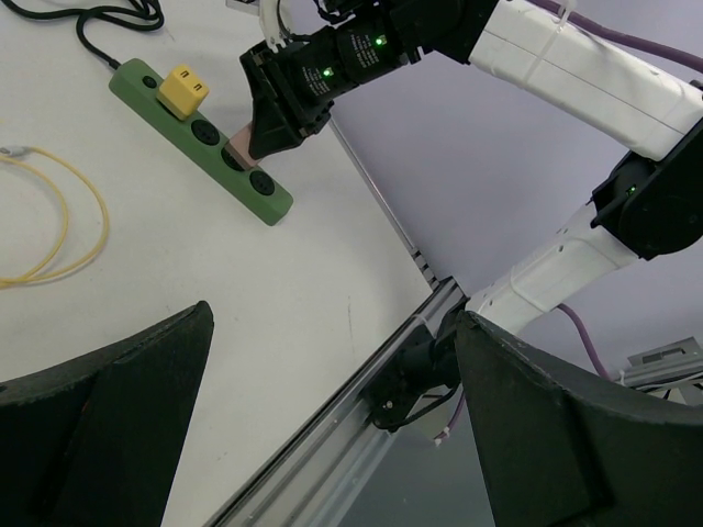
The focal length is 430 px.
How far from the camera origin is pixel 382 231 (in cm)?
76.1

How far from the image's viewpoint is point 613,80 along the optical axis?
1.092 ft

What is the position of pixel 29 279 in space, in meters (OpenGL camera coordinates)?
(-0.260, -0.011, -0.345)

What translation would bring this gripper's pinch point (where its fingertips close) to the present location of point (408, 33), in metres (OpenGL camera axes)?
(0.055, 0.213, -0.208)

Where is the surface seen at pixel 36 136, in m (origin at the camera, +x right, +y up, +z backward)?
(-0.296, 0.123, -0.402)

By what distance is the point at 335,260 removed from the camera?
0.633m

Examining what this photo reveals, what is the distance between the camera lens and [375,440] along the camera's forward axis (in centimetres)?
53.3

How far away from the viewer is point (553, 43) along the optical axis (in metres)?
0.334

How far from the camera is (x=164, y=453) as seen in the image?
11.2cm

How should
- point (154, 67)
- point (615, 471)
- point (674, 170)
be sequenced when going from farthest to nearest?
point (154, 67) > point (674, 170) > point (615, 471)

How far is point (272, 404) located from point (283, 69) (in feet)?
1.108

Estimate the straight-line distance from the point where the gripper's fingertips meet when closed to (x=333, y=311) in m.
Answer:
0.437

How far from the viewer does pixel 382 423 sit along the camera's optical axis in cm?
53.9

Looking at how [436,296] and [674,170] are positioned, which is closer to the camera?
[674,170]

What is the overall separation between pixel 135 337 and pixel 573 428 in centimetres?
10.1

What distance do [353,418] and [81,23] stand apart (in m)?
0.561

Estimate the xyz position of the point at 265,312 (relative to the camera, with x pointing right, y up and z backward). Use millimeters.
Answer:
(-99, -54, -502)

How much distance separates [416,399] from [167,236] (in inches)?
15.19

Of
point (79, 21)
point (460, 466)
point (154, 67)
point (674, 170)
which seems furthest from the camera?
point (460, 466)

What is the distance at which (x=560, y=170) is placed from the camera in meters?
0.692

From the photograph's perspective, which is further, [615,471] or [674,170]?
[674,170]

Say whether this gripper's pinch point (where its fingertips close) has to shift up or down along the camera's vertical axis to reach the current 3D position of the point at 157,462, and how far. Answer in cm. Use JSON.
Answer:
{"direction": "down", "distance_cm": 3.2}

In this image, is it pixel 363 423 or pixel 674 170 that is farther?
pixel 363 423

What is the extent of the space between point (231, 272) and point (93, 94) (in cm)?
24.4

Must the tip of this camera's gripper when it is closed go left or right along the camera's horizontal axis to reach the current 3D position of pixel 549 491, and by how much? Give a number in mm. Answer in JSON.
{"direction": "right", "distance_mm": 43}

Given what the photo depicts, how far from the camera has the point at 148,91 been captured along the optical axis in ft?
1.584

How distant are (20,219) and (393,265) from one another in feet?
1.705
